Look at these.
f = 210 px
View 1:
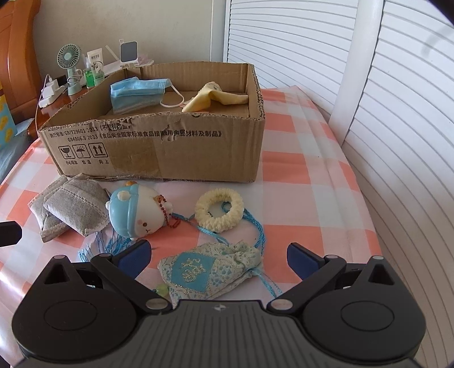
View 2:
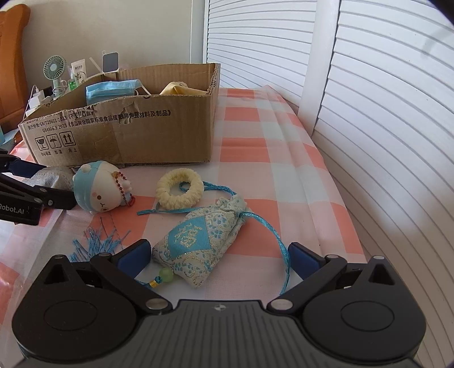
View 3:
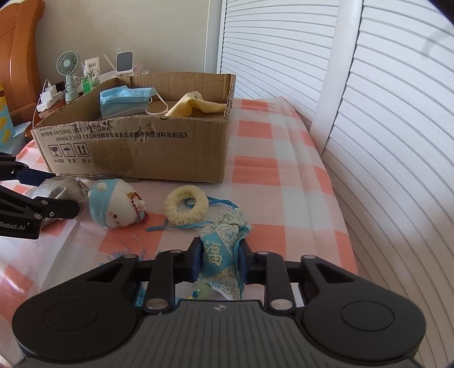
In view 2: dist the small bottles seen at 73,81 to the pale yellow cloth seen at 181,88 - 0.655 meters
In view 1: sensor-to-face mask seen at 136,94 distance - 0.281 meters
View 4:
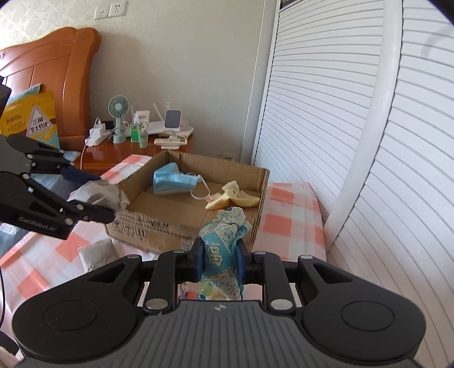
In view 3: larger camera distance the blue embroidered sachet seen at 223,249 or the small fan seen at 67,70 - the small fan
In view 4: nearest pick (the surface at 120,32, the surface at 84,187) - the surface at 84,187
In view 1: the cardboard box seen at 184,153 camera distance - 0.191 meters
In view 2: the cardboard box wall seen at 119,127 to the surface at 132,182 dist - 0.058 meters
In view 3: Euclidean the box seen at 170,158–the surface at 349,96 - 0.285 meters
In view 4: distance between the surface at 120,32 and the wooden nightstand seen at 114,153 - 0.634 meters
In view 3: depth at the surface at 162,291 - 0.063 meters
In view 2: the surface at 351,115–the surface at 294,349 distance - 0.323 meters
